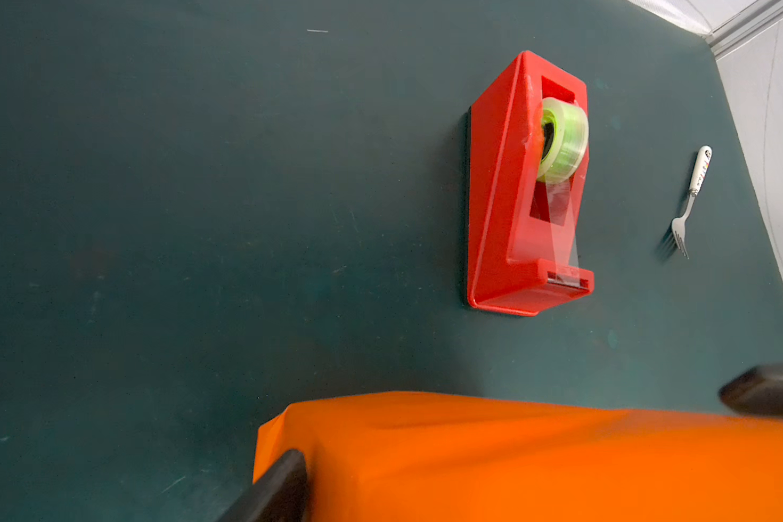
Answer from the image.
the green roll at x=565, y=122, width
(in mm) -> Best guess: 25 mm.
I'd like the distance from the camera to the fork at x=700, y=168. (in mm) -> Roughly 434 mm from the viewpoint.
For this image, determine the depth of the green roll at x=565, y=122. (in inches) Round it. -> The depth is 8 in.
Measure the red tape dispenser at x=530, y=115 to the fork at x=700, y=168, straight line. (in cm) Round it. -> The distance is about 34 cm.
